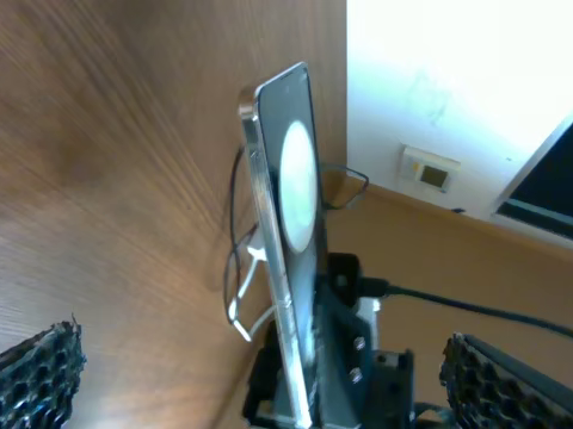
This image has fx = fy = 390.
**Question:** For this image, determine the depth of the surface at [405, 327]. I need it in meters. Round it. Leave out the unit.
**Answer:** 0.91

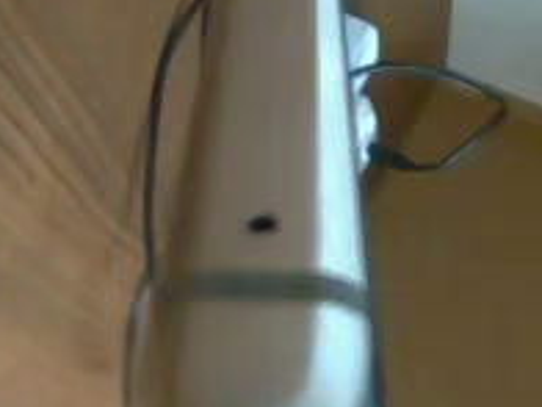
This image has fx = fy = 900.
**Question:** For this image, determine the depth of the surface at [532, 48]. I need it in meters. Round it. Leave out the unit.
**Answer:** 0.92

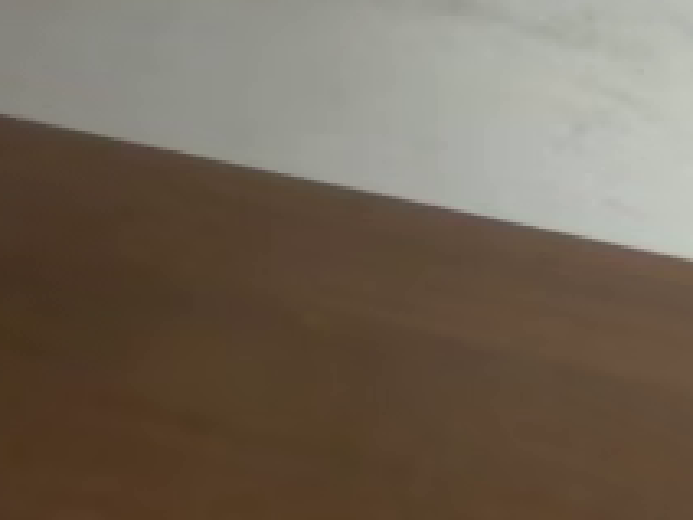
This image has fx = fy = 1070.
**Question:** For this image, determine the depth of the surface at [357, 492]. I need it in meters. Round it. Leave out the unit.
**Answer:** 0.40

